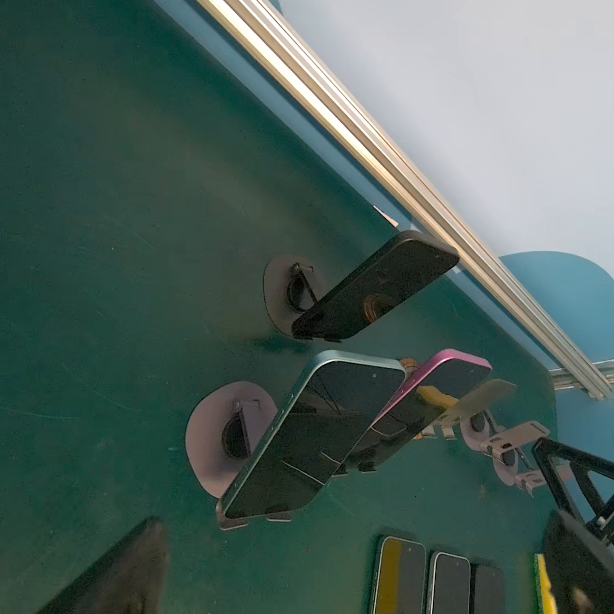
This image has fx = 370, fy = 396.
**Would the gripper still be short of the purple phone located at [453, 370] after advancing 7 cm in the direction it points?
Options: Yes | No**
Yes

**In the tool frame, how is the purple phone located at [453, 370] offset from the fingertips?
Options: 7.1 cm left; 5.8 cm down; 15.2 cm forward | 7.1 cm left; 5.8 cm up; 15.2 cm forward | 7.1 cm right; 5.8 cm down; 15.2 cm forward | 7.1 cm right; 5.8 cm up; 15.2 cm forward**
7.1 cm right; 5.8 cm down; 15.2 cm forward

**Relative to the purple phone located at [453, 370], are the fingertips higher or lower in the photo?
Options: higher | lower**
lower

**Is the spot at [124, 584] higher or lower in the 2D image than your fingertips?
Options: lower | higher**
lower

